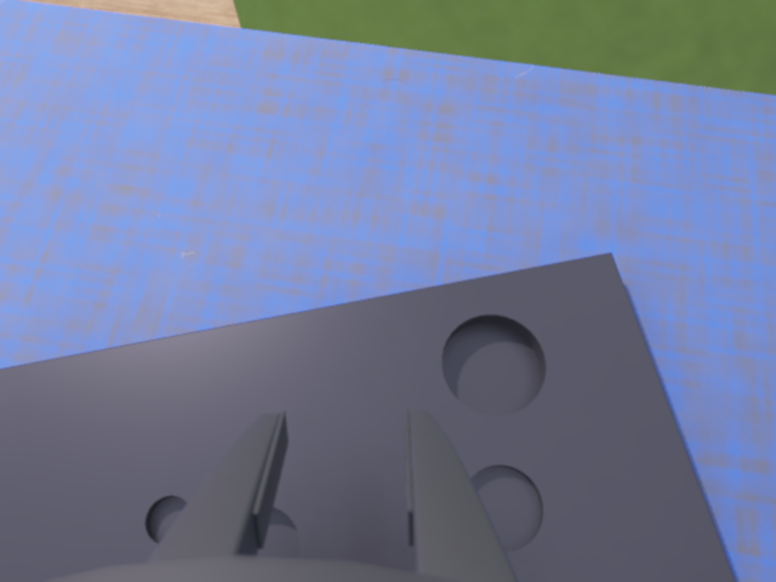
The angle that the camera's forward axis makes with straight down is 22°.
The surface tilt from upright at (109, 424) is 90°.
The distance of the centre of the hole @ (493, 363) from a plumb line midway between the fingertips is 2 inches.
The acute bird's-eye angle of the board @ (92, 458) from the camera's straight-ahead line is 78°.
